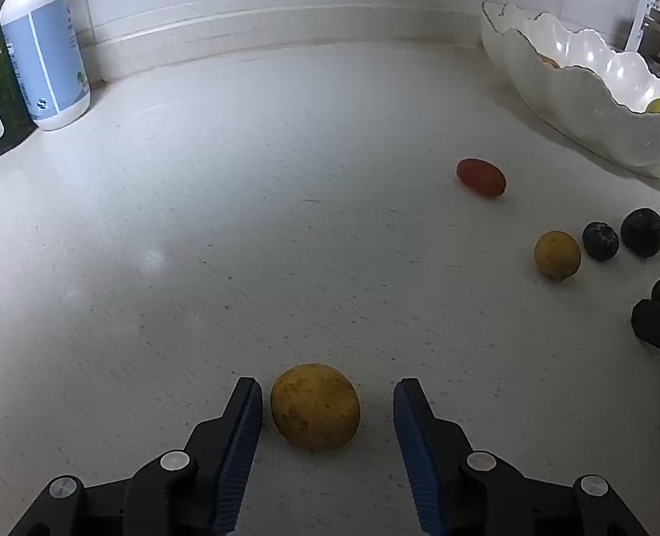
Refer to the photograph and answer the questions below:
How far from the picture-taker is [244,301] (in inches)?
5.97

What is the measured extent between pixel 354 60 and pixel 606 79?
11.85 inches

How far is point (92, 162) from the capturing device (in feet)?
0.724

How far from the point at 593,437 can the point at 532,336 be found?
0.164 feet

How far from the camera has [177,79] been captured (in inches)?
11.95

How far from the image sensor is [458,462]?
6.9cm

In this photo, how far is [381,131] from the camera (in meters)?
0.240

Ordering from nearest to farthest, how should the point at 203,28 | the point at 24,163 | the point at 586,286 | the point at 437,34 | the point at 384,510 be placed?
the point at 384,510
the point at 586,286
the point at 24,163
the point at 203,28
the point at 437,34

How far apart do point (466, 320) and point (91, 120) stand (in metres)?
0.311

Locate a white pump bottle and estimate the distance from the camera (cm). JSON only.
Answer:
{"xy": [43, 48], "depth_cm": 20.3}

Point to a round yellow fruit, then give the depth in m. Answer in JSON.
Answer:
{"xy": [314, 407], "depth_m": 0.101}

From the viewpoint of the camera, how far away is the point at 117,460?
10.7 centimetres

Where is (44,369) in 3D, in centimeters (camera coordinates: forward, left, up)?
(12.6, 11.8, -4.0)

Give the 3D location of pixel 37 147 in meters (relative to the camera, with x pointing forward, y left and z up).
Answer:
(0.242, 0.238, 0.102)

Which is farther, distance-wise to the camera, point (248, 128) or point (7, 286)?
point (248, 128)

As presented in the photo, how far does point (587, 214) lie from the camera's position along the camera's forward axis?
0.199 metres

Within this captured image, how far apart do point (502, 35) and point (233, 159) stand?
223 mm

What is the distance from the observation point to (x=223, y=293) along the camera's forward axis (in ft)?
0.504

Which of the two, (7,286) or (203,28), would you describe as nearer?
(7,286)
